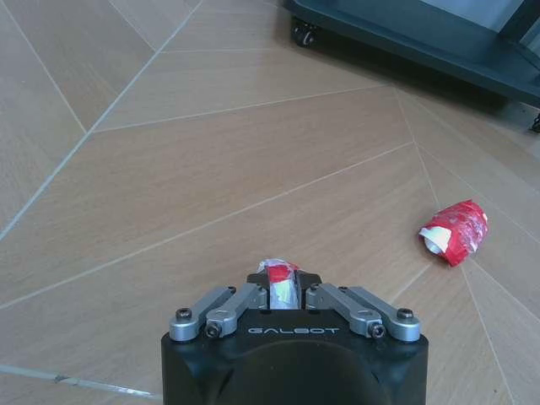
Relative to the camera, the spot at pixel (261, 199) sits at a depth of 32.7 cm.
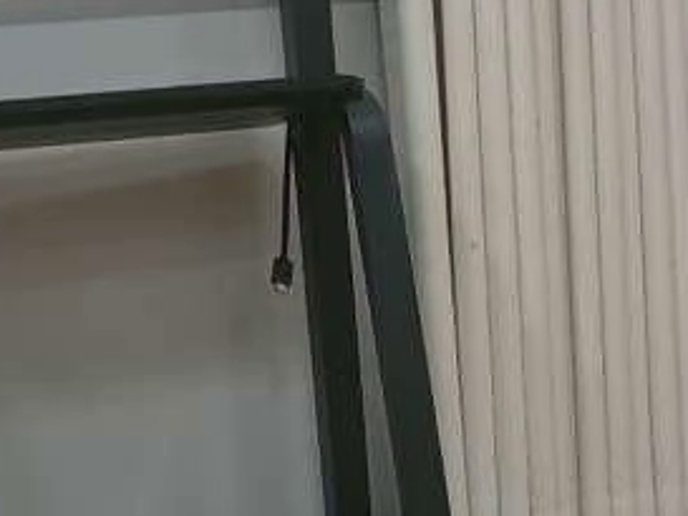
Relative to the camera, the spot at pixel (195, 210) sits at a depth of 108.8 cm.
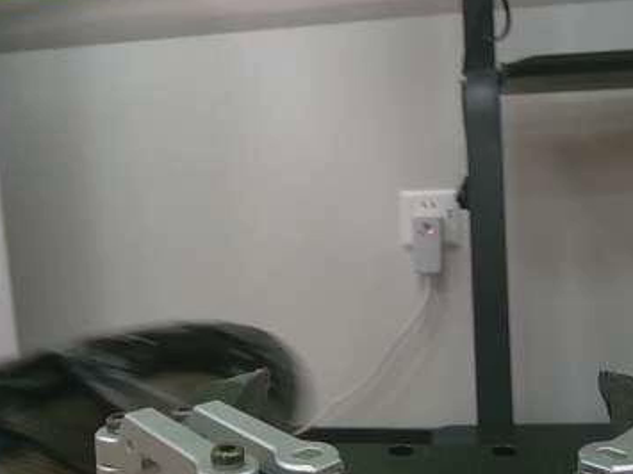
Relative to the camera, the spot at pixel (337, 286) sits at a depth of 109.2 cm.
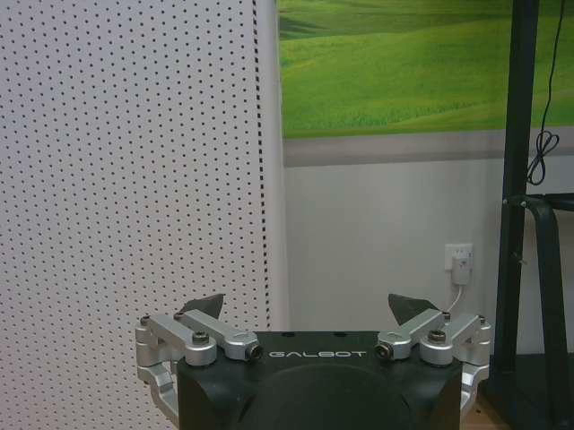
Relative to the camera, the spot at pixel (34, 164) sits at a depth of 56.8 cm.
